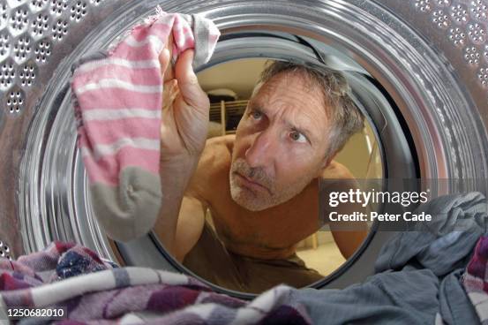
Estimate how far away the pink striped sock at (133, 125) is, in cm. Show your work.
Edges: (195, 14), (117, 240)
Real span ≈ 25.6 cm
Apparent span = sqrt((195 - 117)^2 + (240 - 14)^2) = 239 px
Focal length ≈ 660 px
Depth = focal length * real span / apparent span = 660 * 25.6 / 239 = 70.7 cm
